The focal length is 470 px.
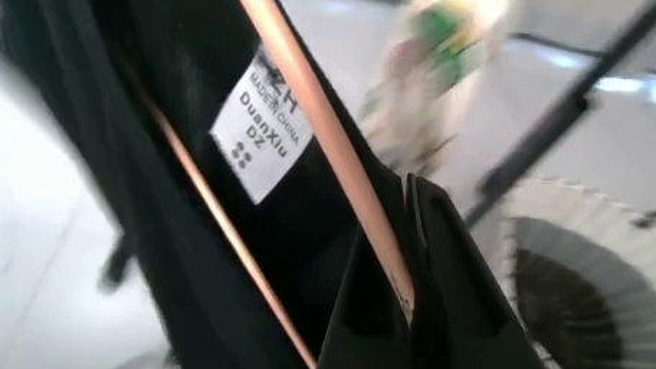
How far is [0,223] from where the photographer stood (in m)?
1.154

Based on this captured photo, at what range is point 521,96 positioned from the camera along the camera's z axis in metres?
1.340

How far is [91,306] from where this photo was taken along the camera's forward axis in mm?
1091

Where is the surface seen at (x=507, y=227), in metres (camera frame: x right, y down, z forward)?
(0.286, 0.069, 0.720)

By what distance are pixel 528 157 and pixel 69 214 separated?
1.071 meters

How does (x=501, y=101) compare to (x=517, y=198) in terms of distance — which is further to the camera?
(x=501, y=101)

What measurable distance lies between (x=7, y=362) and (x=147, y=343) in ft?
0.952

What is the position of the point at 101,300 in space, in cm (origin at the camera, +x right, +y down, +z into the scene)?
(-52.2, 27.0, 109.7)

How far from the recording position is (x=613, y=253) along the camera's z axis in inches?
32.83

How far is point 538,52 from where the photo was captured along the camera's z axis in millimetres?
1393

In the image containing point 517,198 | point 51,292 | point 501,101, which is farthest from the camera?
point 501,101

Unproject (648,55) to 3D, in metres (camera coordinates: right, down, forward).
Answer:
(0.937, -0.381, 1.296)

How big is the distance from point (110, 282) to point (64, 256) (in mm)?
137

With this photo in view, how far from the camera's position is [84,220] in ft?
3.829

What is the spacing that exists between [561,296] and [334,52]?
906 millimetres

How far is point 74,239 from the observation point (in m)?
1.149

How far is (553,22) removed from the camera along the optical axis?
4.309 feet

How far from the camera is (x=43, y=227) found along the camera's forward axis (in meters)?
1.157

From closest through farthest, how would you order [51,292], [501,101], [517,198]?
[517,198] < [51,292] < [501,101]

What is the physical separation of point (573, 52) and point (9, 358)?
1684 millimetres

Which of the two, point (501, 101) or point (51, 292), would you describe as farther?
point (501, 101)

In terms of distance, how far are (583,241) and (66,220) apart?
1.167 metres
